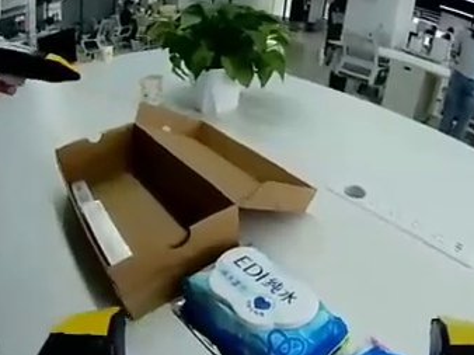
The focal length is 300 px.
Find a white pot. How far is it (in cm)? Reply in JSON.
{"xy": [218, 91], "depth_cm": 72.9}
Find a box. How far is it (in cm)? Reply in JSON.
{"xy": [171, 180], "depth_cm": 41.0}
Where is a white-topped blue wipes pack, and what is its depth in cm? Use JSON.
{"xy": [255, 310], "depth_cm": 23.2}
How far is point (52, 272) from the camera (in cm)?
28.8
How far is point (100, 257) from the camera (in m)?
0.24
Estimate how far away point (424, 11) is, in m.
5.23
